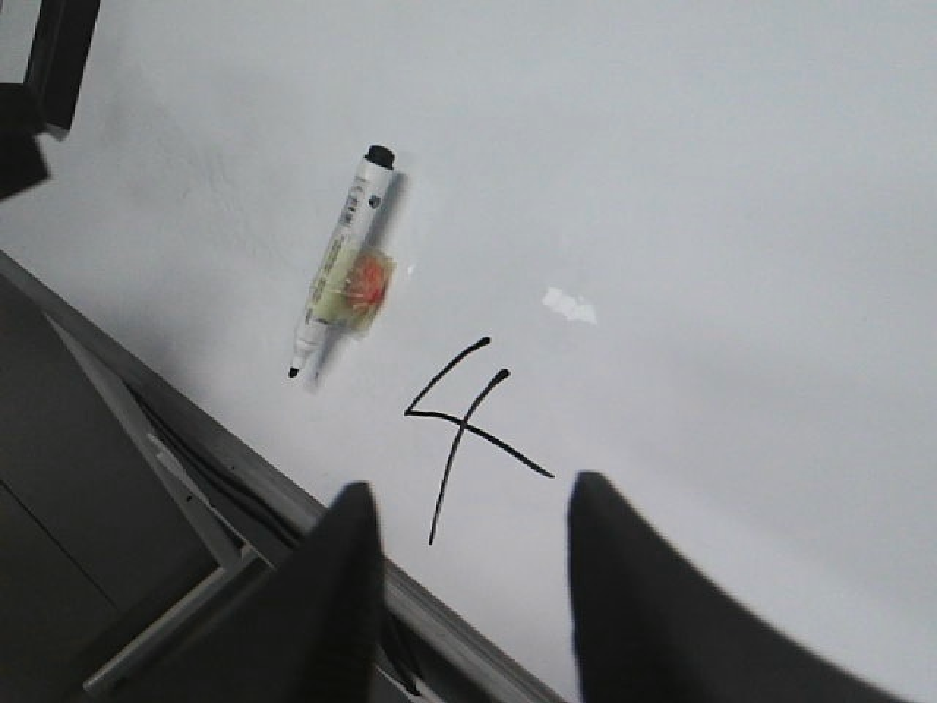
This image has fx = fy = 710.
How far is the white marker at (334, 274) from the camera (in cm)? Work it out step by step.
True size: about 12.8 cm
Endpoints: (296, 374), (384, 147)
Apparent size = sqrt((384 - 296)^2 + (374 - 147)^2) = 243 px
Depth = focal length * true size / apparent size = 710 * 12.8 / 243 = 37.4 cm
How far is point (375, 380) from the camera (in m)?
0.37
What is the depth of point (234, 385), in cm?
45.3
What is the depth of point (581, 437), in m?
0.29
